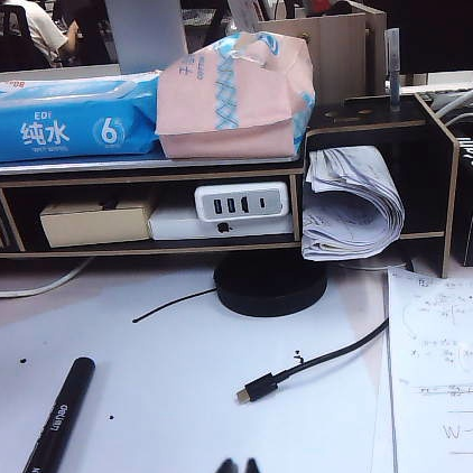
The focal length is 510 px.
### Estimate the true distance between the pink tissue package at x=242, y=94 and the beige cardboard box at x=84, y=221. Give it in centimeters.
about 17.5 cm

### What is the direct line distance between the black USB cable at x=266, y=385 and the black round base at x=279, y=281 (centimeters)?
about 11.3 cm

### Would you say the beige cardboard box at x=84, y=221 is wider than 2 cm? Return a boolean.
true

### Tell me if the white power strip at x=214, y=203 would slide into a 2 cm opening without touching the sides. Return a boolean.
false

